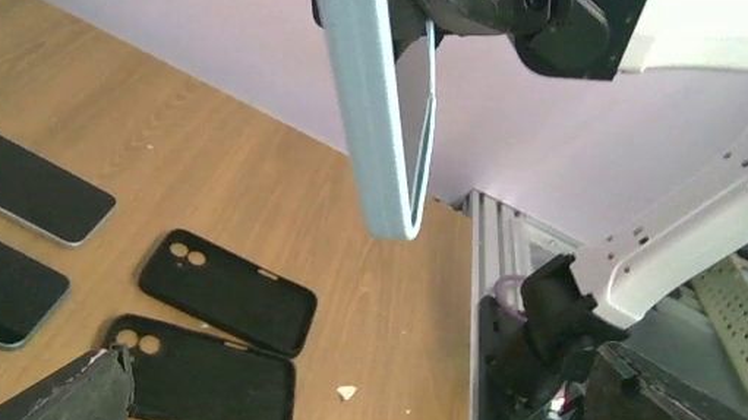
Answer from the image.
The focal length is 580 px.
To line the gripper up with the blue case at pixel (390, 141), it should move 7 mm to the right and 27 mm up.
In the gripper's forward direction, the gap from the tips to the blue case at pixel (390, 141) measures 38 mm.
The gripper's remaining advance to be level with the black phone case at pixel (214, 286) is 341 mm.
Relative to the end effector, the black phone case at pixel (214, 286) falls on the left.
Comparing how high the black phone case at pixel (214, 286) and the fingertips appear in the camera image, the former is higher.
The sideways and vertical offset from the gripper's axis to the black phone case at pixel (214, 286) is 120 mm to the left and 231 mm down.
